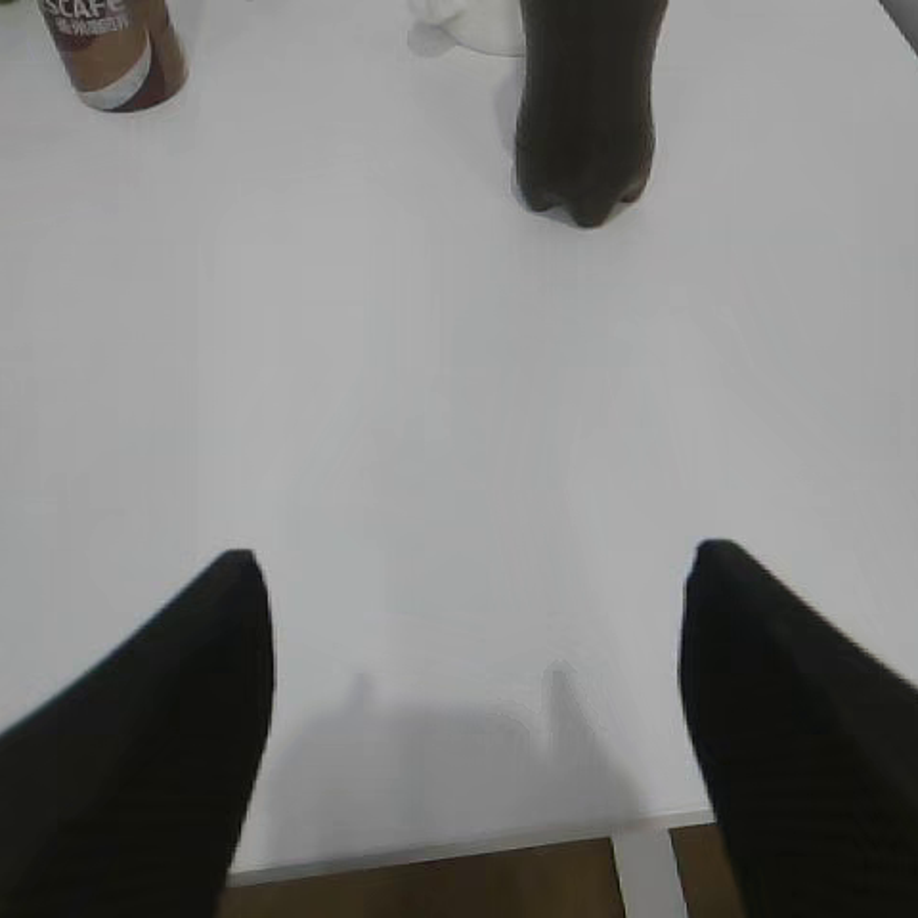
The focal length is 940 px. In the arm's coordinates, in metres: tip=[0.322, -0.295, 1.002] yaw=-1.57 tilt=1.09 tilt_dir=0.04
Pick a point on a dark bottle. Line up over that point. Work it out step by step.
Dark bottle: at (584, 113)
Spot straight below the gripper: (528, 907)
Gap right in the image ≈ 0.037 m
Gap up in the image ≈ 0.260 m
Image right, in the arm's axes = (cos(yaw), sin(yaw)) = (cos(-1.57), sin(-1.57)) = (0.001, -1.000)
Image up, in the arm's axes = (-sin(yaw), cos(yaw)) = (1.000, 0.001)
Move = gap right · image right + gap up · image up = 0.037 · (0.001, -1.000) + 0.260 · (1.000, 0.001) = (0.260, -0.037) m
Goal = tip + move = (0.322, -0.295) + (0.260, -0.037) = (0.582, -0.332) m
Distance to move = √(0.260² + (-0.037)²) = 0.263 m
Already lined up (within 0.02 m)? 0.263 ≥ 0.02, so no
